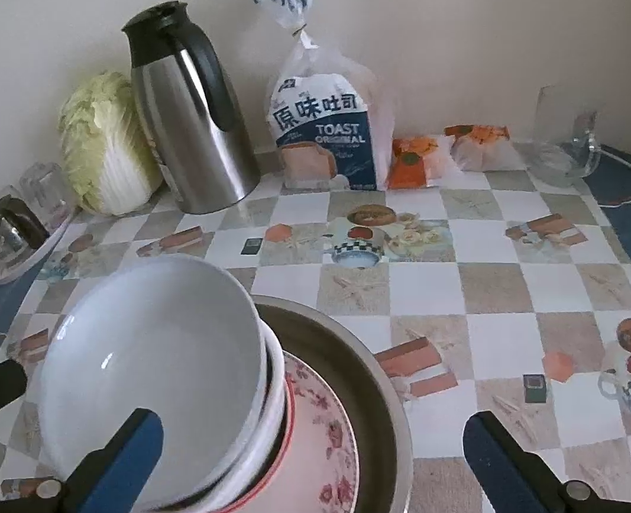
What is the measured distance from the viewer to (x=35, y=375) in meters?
0.32

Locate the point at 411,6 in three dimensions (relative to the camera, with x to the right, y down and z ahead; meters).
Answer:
(0.128, -0.344, 0.394)

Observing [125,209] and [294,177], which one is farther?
[125,209]

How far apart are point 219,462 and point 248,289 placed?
25.3 cm

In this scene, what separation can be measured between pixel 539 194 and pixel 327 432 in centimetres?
38.4

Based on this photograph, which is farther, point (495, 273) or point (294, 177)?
point (294, 177)

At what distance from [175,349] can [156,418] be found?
0.07m

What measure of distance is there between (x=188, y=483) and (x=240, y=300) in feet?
0.25

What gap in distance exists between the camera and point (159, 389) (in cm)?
15.0

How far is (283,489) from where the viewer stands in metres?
0.19

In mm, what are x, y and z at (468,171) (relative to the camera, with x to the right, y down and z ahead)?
(200, -117, 443)

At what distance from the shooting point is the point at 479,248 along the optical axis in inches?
13.63

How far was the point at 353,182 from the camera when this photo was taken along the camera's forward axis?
1.428 ft

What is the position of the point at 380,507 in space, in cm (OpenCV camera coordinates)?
(3.6, 13.3, 15.9)

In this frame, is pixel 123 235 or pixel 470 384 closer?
pixel 470 384

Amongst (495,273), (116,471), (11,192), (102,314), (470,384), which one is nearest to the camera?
(116,471)

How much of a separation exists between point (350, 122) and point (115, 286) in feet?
0.97

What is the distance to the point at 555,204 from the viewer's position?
37.7 centimetres

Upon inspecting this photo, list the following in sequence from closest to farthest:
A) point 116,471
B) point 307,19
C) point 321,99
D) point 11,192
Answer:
point 116,471, point 321,99, point 307,19, point 11,192

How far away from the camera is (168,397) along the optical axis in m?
0.15

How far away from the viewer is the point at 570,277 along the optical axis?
29.9cm

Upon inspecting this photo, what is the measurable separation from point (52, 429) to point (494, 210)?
439 millimetres

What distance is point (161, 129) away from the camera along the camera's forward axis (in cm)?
39.6
